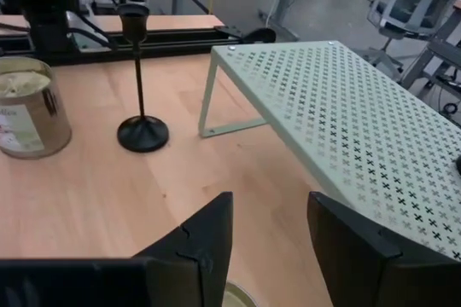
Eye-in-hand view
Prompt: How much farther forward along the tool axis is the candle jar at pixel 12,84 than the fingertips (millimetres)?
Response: Still 201 mm.

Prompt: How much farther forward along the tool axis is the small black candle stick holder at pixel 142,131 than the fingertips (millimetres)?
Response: Still 258 mm.

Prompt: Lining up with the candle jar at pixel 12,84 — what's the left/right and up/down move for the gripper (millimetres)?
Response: Shift 253 mm left and 24 mm up.

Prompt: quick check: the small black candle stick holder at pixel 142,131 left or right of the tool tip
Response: Going by the photo, left.

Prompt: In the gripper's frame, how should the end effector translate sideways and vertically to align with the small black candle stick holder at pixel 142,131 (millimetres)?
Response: Move 142 mm left and 43 mm down.

